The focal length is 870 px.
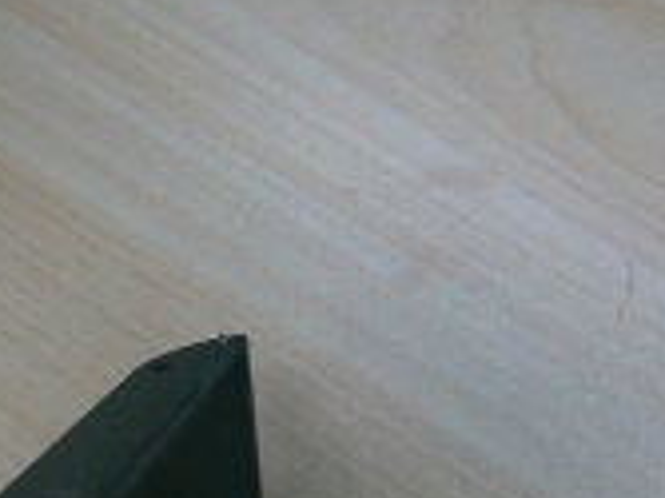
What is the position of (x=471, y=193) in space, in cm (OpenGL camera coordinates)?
(2.0, 0.8, -12.6)

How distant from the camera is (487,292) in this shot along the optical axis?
4.58 inches

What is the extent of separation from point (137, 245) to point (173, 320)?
14 mm

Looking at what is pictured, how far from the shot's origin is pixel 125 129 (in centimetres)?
14.3

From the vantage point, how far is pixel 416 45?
0.471ft

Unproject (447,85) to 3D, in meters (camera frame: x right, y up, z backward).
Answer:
(0.018, 0.026, -0.138)

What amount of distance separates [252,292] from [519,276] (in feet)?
0.120

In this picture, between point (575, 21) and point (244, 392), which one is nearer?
point (244, 392)

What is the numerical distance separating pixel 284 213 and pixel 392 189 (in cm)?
1.6

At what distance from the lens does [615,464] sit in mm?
100

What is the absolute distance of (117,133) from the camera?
14.2 centimetres

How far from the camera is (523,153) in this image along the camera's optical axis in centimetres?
12.9

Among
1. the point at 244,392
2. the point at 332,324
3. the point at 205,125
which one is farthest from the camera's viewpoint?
the point at 205,125

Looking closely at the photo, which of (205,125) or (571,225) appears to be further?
(205,125)

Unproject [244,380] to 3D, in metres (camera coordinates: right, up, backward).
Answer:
(-0.008, -0.013, -0.087)

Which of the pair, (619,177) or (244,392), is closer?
(244,392)

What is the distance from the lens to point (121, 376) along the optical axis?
4.67 inches

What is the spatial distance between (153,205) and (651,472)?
3.14 inches

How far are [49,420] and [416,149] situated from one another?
2.46 inches

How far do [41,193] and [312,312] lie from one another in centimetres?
4.7

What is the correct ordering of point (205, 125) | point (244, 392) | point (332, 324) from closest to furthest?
point (244, 392) < point (332, 324) < point (205, 125)

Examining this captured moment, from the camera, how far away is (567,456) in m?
0.102

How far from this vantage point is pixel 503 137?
131 millimetres
